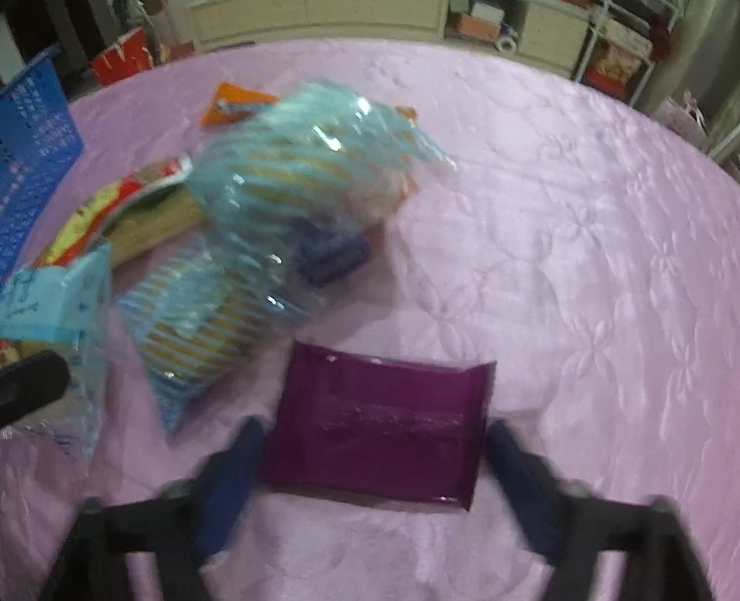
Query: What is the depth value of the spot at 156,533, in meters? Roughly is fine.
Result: 0.05 meters
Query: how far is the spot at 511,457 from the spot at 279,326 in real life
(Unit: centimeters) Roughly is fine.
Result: 9 centimeters
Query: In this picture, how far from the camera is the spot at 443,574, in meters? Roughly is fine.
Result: 0.08 meters
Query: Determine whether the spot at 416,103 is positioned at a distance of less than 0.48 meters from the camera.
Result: yes
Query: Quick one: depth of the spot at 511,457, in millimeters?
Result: 82 millimeters
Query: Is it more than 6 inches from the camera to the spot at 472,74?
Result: yes
